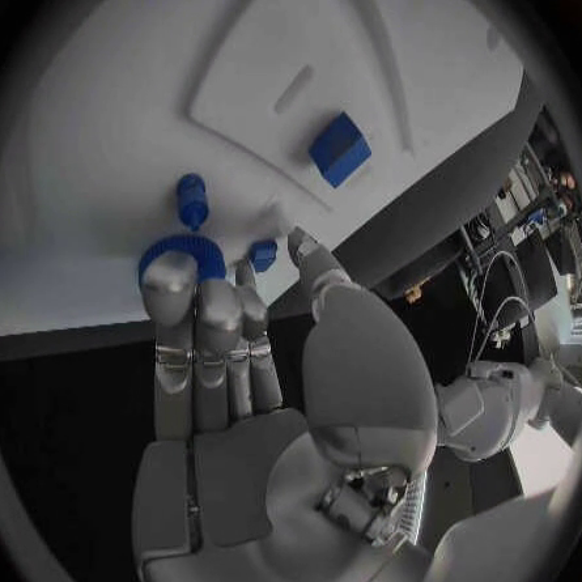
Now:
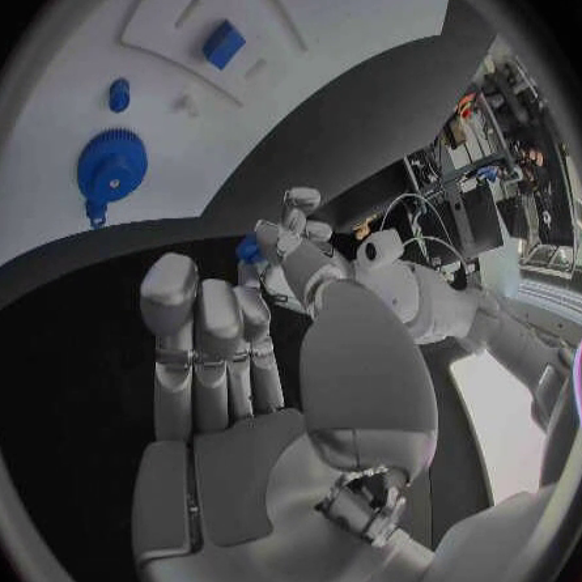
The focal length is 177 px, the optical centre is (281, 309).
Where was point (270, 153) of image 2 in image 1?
[345, 251]
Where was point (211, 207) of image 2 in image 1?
[279, 299]
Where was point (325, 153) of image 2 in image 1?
[394, 241]
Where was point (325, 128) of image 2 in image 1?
[400, 221]
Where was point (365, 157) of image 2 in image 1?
[429, 236]
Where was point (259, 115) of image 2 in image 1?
[345, 221]
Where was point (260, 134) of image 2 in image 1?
[342, 237]
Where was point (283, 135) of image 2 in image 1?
[361, 234]
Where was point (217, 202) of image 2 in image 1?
[287, 294]
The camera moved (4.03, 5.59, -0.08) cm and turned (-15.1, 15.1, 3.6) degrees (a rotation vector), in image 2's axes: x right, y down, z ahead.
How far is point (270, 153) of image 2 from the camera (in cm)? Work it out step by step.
In image 1: (345, 251)
Lens distortion: too large to triangulate
Depth ≈ 22.5 cm
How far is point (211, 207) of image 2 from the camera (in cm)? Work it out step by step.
In image 1: (279, 299)
Lens distortion: too large to triangulate
Depth ≈ 27.7 cm
